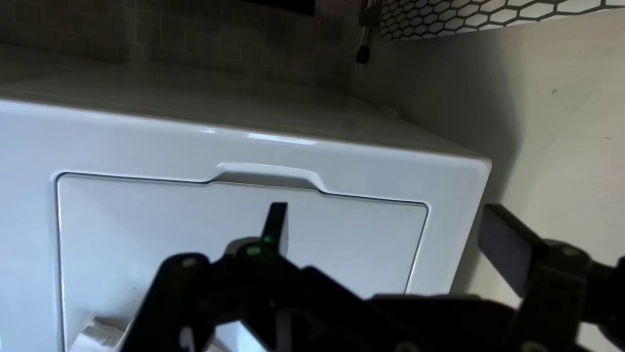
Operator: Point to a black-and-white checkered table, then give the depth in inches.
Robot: no black-and-white checkered table in this image
